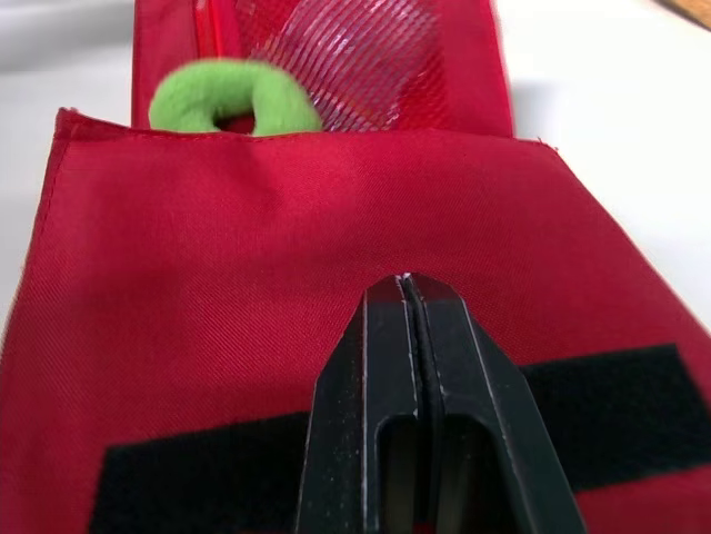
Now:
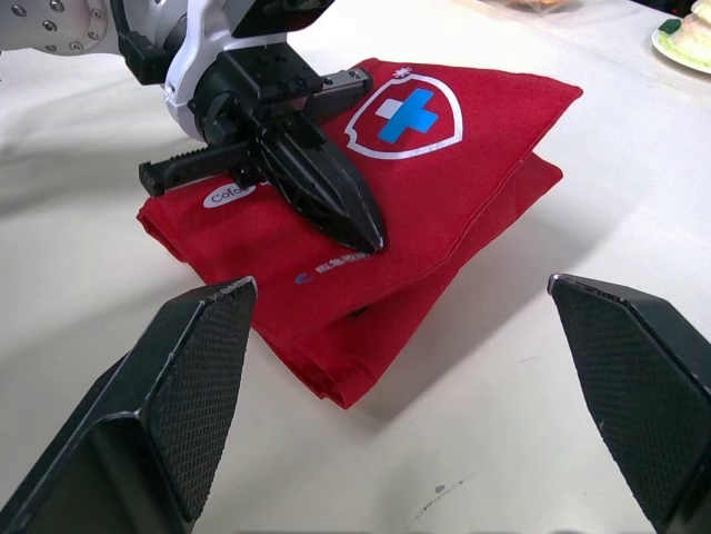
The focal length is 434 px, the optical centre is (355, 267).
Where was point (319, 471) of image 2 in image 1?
out of view
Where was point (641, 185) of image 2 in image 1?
out of view
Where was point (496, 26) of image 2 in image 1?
out of view
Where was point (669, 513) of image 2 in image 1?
on the gripper
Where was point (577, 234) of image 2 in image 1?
out of view
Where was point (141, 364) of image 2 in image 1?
on the gripper
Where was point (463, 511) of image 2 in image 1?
out of view
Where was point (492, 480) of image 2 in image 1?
out of view
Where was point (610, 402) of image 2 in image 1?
on the gripper
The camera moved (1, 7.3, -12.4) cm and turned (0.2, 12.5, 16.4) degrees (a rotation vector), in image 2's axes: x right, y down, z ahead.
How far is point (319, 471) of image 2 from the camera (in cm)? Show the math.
In image 1: out of view, so can't triangulate
Depth by eye ~ 17.3 cm
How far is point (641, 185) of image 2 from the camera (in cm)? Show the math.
In image 1: out of view, so can't triangulate
Depth by eye ~ 30.2 cm
